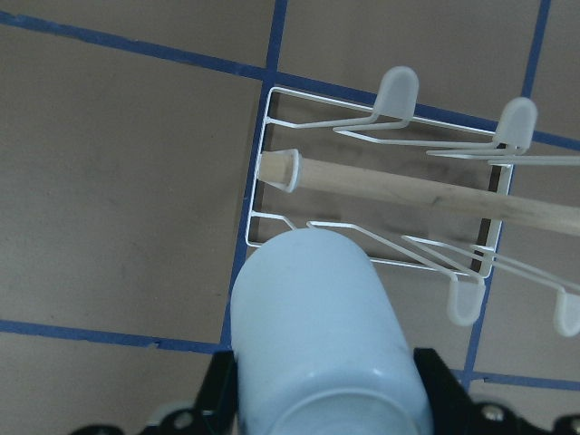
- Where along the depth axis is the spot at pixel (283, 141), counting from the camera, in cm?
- The spot at pixel (283, 141) sits 35.5 cm from the camera.
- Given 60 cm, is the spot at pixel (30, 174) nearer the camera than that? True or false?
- True.
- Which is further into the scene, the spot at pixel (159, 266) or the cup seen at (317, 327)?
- For the spot at pixel (159, 266) versus the cup seen at (317, 327), the deeper object is the spot at pixel (159, 266).
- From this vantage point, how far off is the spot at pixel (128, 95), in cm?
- Along the camera's viewing axis, the spot at pixel (128, 95) is 33.2 cm out.
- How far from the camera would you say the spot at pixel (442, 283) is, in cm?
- The spot at pixel (442, 283) sits 39.4 cm from the camera.
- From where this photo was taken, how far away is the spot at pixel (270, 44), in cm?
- Along the camera's viewing axis, the spot at pixel (270, 44) is 34.5 cm out.
